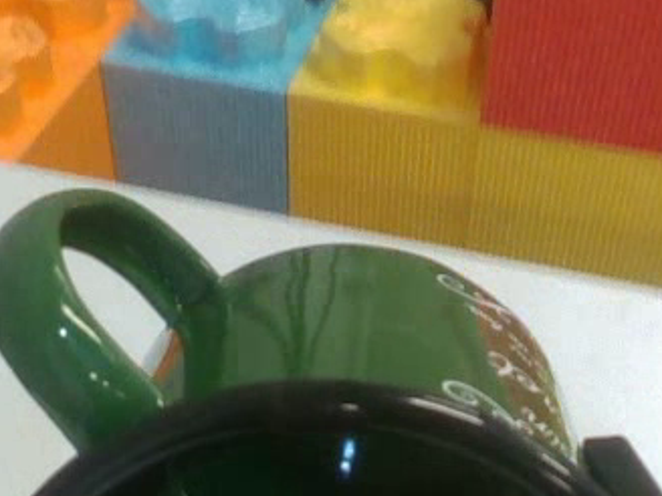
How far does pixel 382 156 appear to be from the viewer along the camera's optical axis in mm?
975

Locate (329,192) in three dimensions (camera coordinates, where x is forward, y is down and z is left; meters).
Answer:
(1.009, -0.046, 0.001)

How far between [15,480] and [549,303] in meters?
0.27

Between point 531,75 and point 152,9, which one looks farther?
point 152,9

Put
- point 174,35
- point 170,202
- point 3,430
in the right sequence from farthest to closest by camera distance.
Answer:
point 174,35, point 170,202, point 3,430

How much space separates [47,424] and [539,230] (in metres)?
0.52

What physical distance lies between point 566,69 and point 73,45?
0.39 metres

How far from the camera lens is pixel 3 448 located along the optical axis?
0.55 m

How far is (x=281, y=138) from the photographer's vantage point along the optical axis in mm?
989

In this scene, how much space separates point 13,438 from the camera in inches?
21.76

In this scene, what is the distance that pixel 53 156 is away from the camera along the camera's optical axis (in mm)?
939

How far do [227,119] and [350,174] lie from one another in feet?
0.35

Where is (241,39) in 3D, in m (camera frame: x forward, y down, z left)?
(0.971, -0.164, 0.070)

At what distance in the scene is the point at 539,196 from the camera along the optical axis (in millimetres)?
959

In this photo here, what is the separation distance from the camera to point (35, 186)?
0.69 m

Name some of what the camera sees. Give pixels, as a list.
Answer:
- green mug (327,488)

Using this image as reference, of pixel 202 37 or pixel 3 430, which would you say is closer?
pixel 3 430

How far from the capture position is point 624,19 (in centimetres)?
84.4
